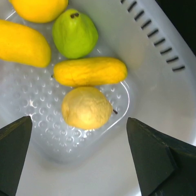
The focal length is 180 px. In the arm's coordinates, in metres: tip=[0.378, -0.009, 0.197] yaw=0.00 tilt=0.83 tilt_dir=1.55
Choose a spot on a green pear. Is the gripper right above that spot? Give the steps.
Green pear: pixel (74, 33)
Spot straight below the gripper: (77, 108)
Gap right in the picture ≈ -0.003 m
Gap up in the picture ≈ 0.102 m
Picture right, in the arm's axes = (cos(yaw), sin(yaw)) = (cos(0.00), sin(0.00)) = (1.000, 0.000)
Picture up, in the arm's axes = (-sin(yaw), cos(yaw)) = (0.000, 1.000)
Move = gap right × picture right + gap up × picture up = -0.003 × (1.000, 0.000) + 0.102 × (0.000, 1.000) = (-0.003, 0.102) m
Goal = tip + move = (0.378, -0.009) + (-0.003, 0.102) = (0.375, 0.093) m
Distance to move = √((-0.003)² + 0.102²) = 0.102 m
Lined up (within 0.02 m)? 0.102 ≥ 0.02, so no
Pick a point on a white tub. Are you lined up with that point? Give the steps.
White tub: pixel (170, 94)
Spot straight below the gripper: (77, 108)
Gap right in the picture ≈ 0.116 m
Gap up in the picture ≈ 0.021 m
Picture right, in the arm's axes = (cos(yaw), sin(yaw)) = (cos(0.00), sin(0.00)) = (1.000, 0.000)
Picture up, in the arm's axes = (-sin(yaw), cos(yaw)) = (0.000, 1.000)
Move = gap right × picture right + gap up × picture up = 0.116 × (1.000, 0.000) + 0.021 × (0.000, 1.000) = (0.116, 0.021) m
Goal = tip + move = (0.378, -0.009) + (0.116, 0.021) = (0.494, 0.012) m
Distance to move = √(0.116² + 0.021²) = 0.118 m
Lined up (within 0.02 m)? 0.118 ≥ 0.02, so no
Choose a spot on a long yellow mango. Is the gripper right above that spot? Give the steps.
Long yellow mango: pixel (14, 41)
Spot straight below the gripper: (77, 108)
Gap right in the picture ≈ -0.094 m
Gap up in the picture ≈ 0.098 m
Picture right, in the arm's axes = (cos(yaw), sin(yaw)) = (cos(0.00), sin(0.00)) = (1.000, 0.000)
Picture up, in the arm's axes = (-sin(yaw), cos(yaw)) = (0.000, 1.000)
Move = gap right × picture right + gap up × picture up = -0.094 × (1.000, 0.000) + 0.098 × (0.000, 1.000) = (-0.094, 0.098) m
Goal = tip + move = (0.378, -0.009) + (-0.094, 0.098) = (0.284, 0.089) m
Distance to move = √((-0.094)² + 0.098²) = 0.136 m
Lined up (within 0.02 m)? 0.136 ≥ 0.02, so no
